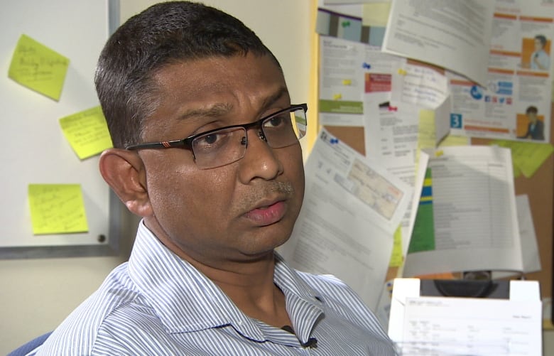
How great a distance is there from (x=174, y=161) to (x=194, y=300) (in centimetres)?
17

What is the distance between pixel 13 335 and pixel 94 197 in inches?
12.5

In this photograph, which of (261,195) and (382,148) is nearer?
(261,195)

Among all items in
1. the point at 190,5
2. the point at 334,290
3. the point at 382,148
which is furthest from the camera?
the point at 382,148

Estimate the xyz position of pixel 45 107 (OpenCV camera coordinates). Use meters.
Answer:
(-0.47, -0.14, 1.38)

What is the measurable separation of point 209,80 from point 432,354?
44 cm

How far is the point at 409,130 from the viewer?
1.63 m

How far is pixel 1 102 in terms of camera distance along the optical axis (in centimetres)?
135

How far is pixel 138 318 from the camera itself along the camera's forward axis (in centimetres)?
74

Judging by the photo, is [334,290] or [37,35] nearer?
[334,290]

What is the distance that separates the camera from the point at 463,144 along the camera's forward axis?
171 cm

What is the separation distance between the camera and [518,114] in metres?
1.77

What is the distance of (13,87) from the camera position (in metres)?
1.36

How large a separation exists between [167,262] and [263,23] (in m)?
0.83

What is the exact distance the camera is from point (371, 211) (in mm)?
1593

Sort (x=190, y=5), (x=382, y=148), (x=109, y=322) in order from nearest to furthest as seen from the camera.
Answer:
(x=109, y=322), (x=190, y=5), (x=382, y=148)

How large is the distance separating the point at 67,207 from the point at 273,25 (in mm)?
599

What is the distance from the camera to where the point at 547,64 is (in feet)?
5.86

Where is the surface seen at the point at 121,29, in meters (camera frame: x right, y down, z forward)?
(-0.20, -0.19, 0.88)

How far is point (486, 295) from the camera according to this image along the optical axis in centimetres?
93

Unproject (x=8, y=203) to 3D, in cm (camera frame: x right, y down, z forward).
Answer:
(-54, 5, 135)

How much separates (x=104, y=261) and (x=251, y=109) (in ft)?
2.45

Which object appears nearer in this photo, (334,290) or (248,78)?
(248,78)
